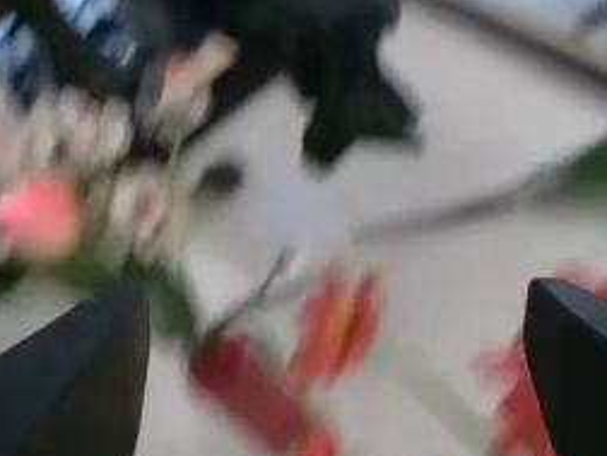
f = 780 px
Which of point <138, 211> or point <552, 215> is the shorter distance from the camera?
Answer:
Point <138, 211>.
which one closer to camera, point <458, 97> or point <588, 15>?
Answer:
Point <458, 97>.
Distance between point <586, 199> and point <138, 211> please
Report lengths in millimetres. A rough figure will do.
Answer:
371 mm.
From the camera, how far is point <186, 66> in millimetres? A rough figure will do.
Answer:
1007 mm.
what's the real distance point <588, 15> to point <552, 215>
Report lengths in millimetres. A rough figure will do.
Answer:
1510 mm.
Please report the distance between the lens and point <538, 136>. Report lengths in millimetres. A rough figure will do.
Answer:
701 mm.
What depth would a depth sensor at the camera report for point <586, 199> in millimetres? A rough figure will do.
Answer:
634 mm.
